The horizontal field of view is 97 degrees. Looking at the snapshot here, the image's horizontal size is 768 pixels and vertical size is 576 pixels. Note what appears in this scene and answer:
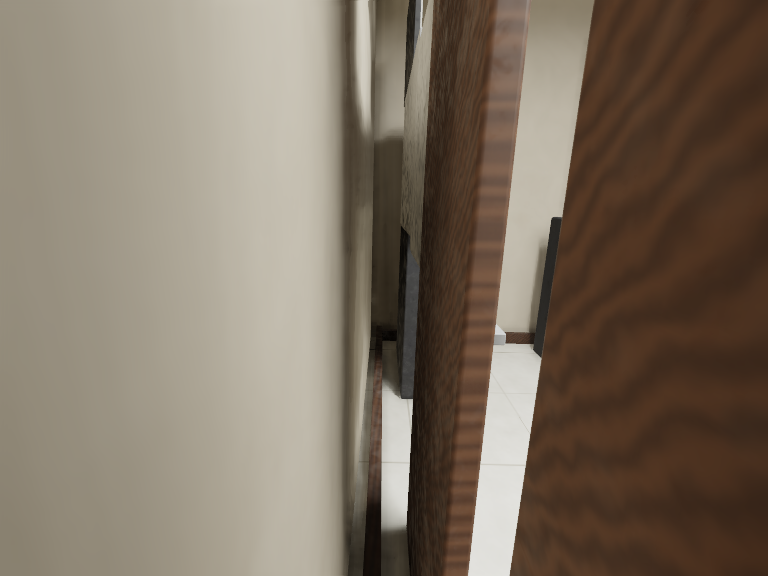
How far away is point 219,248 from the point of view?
169 mm

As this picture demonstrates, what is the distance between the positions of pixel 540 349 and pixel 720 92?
275.1 cm

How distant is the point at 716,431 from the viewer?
11.0cm

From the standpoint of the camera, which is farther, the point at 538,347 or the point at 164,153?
the point at 538,347

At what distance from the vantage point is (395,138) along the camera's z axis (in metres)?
2.537

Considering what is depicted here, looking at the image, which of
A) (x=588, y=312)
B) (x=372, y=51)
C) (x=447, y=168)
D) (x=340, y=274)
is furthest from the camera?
(x=372, y=51)

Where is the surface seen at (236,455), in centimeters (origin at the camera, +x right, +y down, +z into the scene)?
(-8.5, 9.6, 19.6)

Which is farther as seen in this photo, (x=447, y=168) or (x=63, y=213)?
(x=447, y=168)

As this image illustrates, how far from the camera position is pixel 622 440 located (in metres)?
0.152

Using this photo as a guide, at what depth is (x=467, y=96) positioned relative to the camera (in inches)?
18.00

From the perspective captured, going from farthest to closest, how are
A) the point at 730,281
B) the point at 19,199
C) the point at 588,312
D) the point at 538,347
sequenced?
1. the point at 538,347
2. the point at 588,312
3. the point at 730,281
4. the point at 19,199

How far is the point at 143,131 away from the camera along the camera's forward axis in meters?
0.114

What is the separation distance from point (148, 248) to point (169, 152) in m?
0.039

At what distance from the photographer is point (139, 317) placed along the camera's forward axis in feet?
0.375

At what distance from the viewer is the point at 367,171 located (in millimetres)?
1660

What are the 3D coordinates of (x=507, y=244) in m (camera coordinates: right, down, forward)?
(0.987, -0.348, 2.726)

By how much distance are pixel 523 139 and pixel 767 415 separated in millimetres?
2854

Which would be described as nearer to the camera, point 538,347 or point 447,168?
point 447,168

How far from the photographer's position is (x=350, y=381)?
0.972m

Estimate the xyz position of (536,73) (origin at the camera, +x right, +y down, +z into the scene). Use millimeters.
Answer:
(1089, -1532, 2436)

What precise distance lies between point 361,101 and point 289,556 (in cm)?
119.0

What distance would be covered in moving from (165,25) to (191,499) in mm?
190

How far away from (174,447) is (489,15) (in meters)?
0.472
